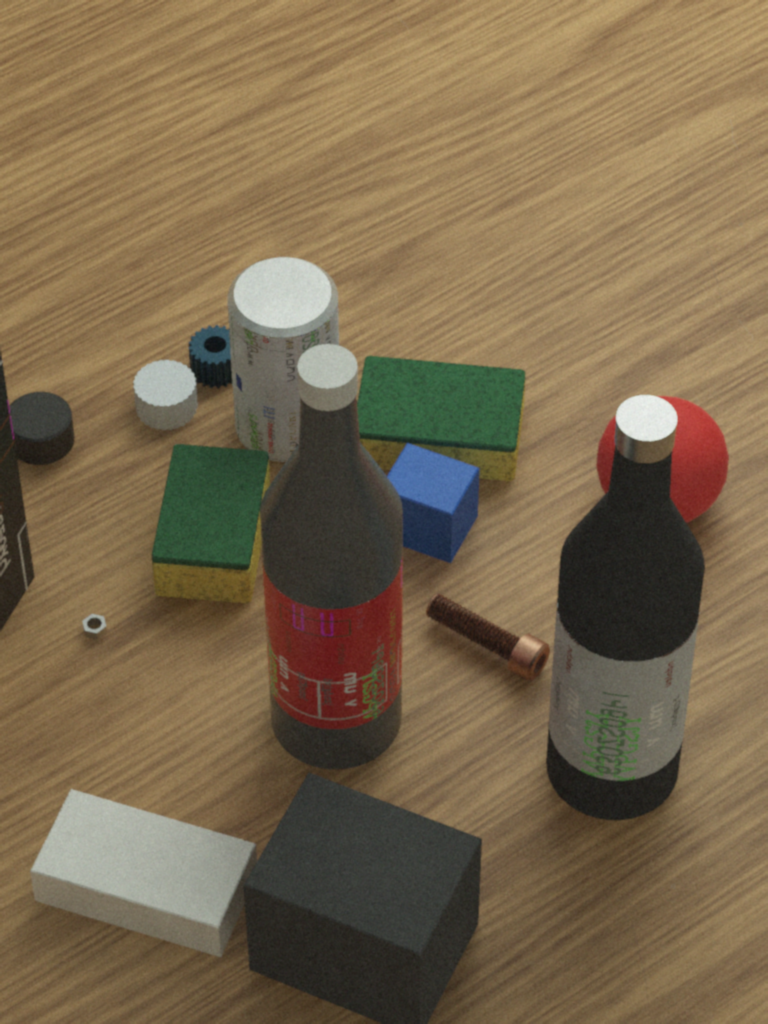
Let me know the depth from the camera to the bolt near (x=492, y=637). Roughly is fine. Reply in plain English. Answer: In camera coordinates, the bolt near (x=492, y=637) has a depth of 1.7 m.
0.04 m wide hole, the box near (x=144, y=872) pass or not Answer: No
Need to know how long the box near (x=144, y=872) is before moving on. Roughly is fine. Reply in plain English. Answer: The physical length of the box near (x=144, y=872) comes to roughly 0.1 m.
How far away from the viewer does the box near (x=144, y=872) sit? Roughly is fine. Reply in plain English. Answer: The box near (x=144, y=872) appears at a camera distance of 1.6 m.
